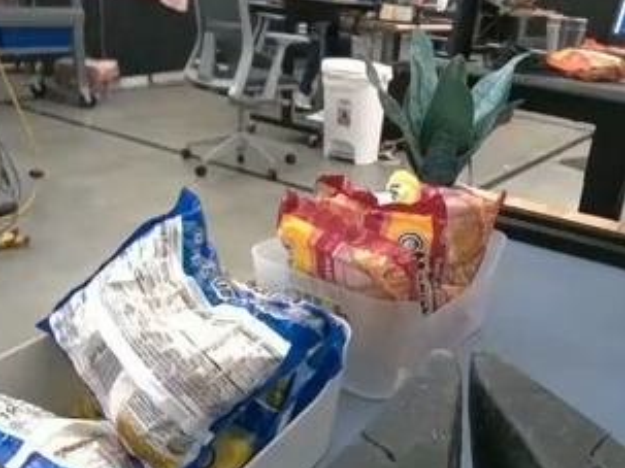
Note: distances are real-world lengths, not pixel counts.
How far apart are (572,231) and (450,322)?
0.37 metres

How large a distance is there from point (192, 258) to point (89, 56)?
5.50m

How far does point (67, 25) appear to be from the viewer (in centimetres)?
489.7

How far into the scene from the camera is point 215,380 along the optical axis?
1.003 feet

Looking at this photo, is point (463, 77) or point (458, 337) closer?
point (458, 337)

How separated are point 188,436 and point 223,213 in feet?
9.97

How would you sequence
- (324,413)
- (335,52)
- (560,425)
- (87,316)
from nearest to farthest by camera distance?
(560,425), (87,316), (324,413), (335,52)

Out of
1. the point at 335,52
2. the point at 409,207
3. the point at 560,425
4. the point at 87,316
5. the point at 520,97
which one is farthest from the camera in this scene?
the point at 335,52

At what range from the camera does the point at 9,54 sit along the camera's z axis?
4577 millimetres

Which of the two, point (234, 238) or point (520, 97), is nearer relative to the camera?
point (520, 97)

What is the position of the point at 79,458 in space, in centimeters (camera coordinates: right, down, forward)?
(-9.4, 9.2, 28.4)

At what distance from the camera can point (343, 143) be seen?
4.22 m

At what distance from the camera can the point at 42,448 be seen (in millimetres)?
285

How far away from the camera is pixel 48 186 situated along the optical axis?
3.50 metres

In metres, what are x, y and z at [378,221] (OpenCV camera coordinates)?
(0.049, -0.009, 0.489)

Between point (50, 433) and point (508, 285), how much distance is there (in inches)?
19.09

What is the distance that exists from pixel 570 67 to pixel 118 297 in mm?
1051

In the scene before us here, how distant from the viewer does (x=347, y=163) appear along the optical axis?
4.24 metres

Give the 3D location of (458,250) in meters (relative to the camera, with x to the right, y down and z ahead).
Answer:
(0.111, 0.013, 0.496)

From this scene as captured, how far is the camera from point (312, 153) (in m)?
4.42

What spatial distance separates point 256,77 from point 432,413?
12.780 feet

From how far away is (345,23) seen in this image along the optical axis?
4.30 m

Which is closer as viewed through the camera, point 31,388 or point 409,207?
point 31,388
